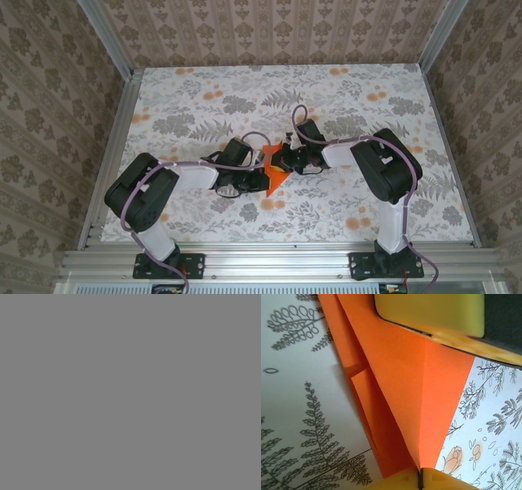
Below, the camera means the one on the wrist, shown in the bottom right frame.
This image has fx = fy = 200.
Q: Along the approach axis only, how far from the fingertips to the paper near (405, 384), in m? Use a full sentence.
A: For the fingertips to be even with the paper near (405, 384), the arm must advance 0.011 meters.
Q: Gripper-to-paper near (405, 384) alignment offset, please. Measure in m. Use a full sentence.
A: The alignment correction needed for the paper near (405, 384) in the gripper's own frame is 0.007 meters to the left and 0.043 meters up.
